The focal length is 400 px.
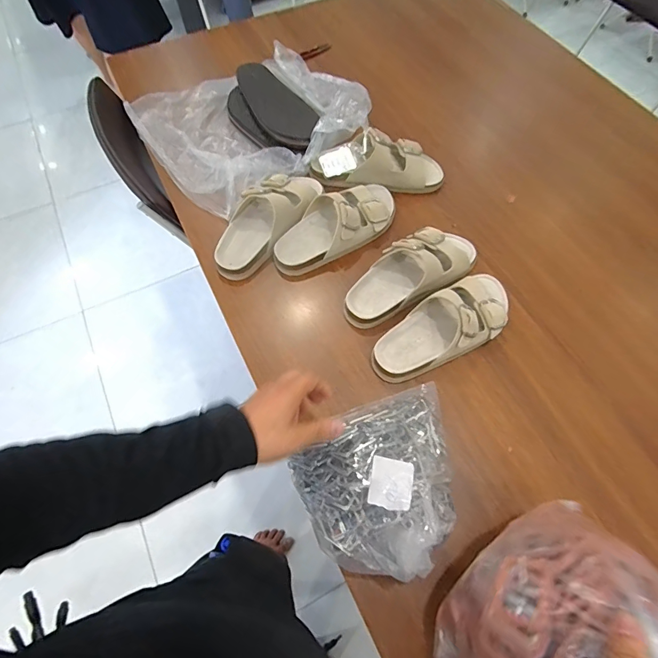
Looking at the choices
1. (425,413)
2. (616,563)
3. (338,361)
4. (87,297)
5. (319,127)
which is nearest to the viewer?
(616,563)

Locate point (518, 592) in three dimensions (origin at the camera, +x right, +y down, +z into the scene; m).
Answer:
(0.158, 0.220, 0.336)

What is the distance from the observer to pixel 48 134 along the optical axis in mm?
1795

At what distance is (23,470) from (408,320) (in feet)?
1.544

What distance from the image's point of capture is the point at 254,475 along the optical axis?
45.91 inches

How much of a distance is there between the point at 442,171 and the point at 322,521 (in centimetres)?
63.3

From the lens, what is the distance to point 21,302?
1.421m

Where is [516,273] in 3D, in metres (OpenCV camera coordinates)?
(0.313, -0.092, 0.670)

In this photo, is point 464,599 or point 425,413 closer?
point 464,599

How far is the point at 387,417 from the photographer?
20.80 inches

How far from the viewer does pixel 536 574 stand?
1.101 ft

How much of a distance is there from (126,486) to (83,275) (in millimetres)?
1487

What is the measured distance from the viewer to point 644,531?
496 mm

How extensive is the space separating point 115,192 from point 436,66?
1341 mm

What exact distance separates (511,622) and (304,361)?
386mm

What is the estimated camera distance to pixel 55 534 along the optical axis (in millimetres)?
314

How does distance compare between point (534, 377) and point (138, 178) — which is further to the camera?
point (138, 178)

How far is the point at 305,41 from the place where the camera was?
0.965 metres

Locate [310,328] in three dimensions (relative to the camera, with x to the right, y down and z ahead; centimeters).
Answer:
(-2.9, -0.1, 63.2)

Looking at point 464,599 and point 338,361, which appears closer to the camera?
point 464,599

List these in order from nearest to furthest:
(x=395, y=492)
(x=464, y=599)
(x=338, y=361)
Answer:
(x=464, y=599) → (x=395, y=492) → (x=338, y=361)

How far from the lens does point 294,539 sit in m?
1.116

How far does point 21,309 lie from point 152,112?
103.4cm
